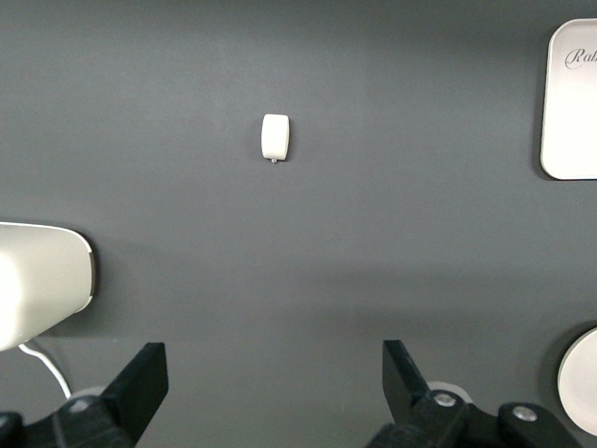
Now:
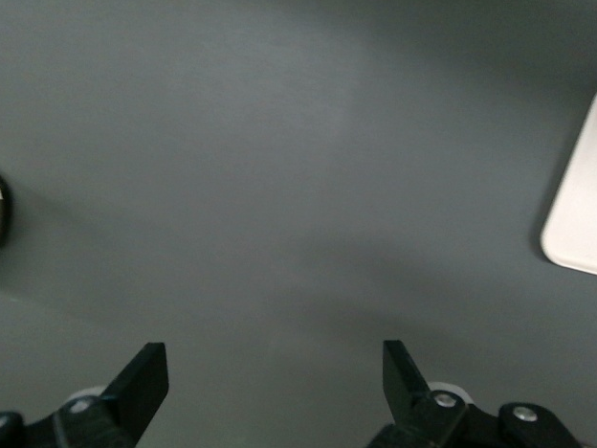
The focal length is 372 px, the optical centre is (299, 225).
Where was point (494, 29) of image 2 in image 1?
[459, 13]
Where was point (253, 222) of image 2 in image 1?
[310, 213]
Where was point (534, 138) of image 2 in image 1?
[513, 86]
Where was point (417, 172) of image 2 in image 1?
[431, 137]
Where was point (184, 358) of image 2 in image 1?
[277, 348]
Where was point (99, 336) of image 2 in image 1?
[198, 351]
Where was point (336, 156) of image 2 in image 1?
[364, 141]
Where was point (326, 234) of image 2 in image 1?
[372, 205]
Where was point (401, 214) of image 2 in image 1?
[427, 173]
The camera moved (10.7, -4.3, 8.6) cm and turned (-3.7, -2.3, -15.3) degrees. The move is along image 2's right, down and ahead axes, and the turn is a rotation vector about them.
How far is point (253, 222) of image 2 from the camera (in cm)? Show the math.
In image 1: (310, 213)
Lens distortion: small
Without the rotation = (310, 213) rotated by (3.7, 2.3, 15.3) degrees = (331, 194)
Parallax in x = 331 − 253 = 78 px
Pixels from centre = 331 − 299 = 32 px
Depth = (focal length × move right − pixels from centre × move ahead) / parallax = (372 × 10.7 − 32 × 8.6) / 78 = (3980.4 − 275.2) / 78 = 3705.2 / 78 = 47.5 cm
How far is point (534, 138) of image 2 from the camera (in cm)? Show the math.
In image 1: (513, 86)
Lens distortion: small
Without the rotation = (513, 86) rotated by (3.7, 2.3, 15.3) degrees = (572, 121)
Parallax in x = 572 − 534 = 38 px
Pixels from centre = 572 − 299 = 273 px
Depth = (focal length × move right − pixels from centre × move ahead) / parallax = (372 × 10.7 − 273 × 8.6) / 38 = (3980.4 − 2347.8) / 38 = 1632.6 / 38 = 43.0 cm
